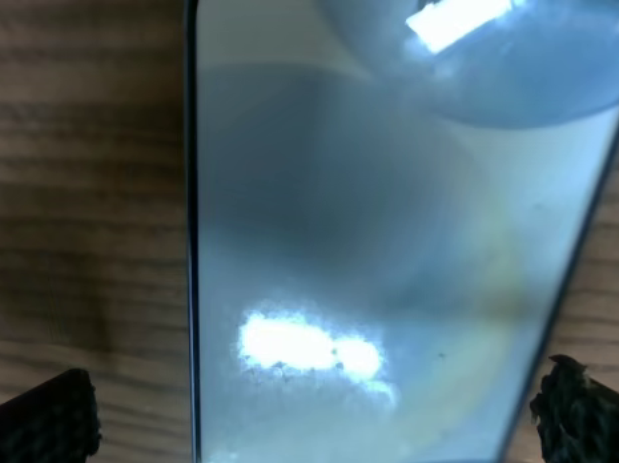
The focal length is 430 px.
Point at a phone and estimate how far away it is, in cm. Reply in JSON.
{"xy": [405, 121], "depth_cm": 8.1}
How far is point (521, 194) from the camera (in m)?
0.087
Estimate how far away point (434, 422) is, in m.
0.108
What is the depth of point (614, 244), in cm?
9.2
